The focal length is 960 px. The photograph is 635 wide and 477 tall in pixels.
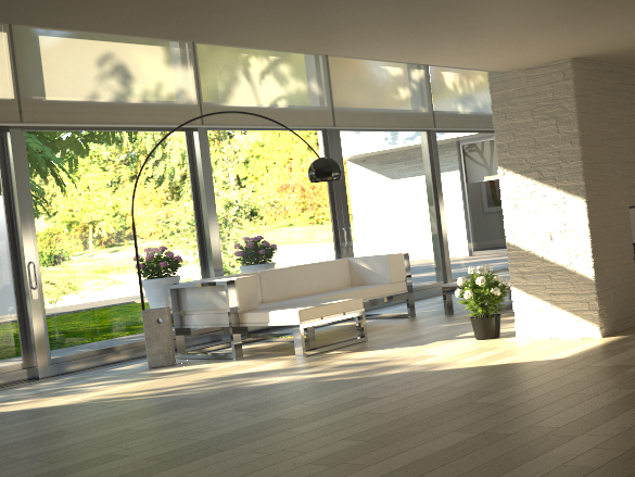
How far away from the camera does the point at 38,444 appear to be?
17.1ft

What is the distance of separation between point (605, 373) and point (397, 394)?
115 centimetres

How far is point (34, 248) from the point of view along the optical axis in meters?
8.14

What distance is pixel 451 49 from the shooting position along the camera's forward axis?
5.74 metres

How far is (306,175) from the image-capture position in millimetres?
10454

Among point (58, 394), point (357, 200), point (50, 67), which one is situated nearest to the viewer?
point (58, 394)

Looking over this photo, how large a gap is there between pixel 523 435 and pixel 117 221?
555 centimetres

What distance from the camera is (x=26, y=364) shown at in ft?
26.7

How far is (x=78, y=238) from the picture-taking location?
8491 millimetres

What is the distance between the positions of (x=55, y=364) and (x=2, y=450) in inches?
120

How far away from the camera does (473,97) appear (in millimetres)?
12786

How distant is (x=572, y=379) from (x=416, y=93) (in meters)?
7.20

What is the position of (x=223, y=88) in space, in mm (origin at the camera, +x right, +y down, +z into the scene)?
(-922, -1475, 9594)

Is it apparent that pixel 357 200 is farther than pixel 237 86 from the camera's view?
Yes

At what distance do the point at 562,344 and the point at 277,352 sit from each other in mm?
2547

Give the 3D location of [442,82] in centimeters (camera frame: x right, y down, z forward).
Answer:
(161, -201, 1229)

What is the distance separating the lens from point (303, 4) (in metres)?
4.26

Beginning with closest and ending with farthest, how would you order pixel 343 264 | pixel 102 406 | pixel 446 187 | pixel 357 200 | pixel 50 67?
1. pixel 102 406
2. pixel 50 67
3. pixel 343 264
4. pixel 357 200
5. pixel 446 187

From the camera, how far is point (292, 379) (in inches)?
252

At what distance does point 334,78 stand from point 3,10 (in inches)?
280

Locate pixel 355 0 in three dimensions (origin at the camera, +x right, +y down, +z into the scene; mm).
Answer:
(170, -1055, 4275)

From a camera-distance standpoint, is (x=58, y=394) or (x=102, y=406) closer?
(x=102, y=406)

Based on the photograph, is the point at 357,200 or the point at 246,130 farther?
the point at 357,200
